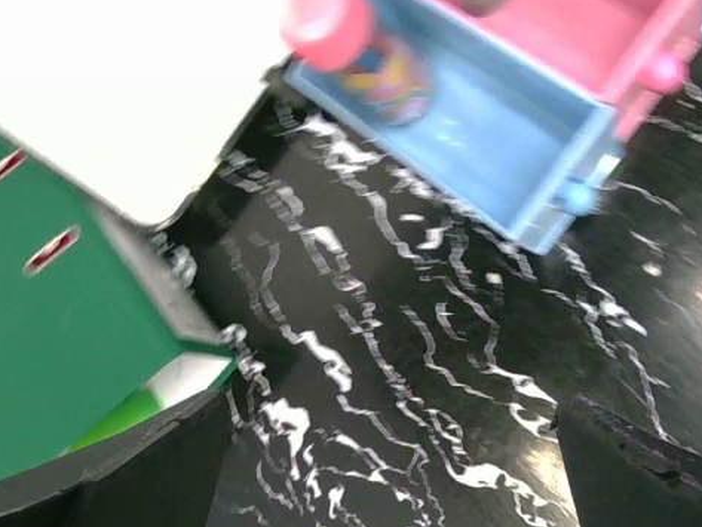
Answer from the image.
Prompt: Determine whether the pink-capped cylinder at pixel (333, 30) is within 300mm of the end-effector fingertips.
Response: yes

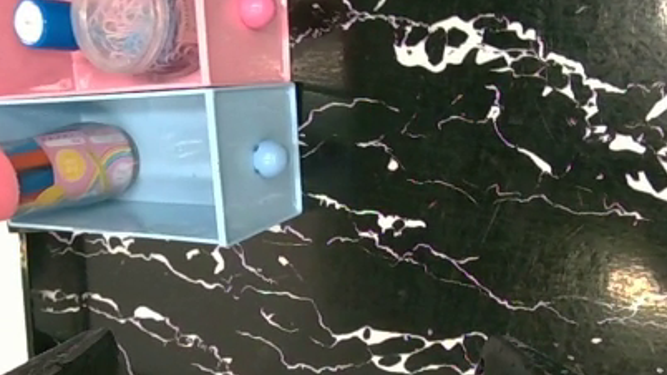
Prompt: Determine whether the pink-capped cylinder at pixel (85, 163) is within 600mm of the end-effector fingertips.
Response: yes

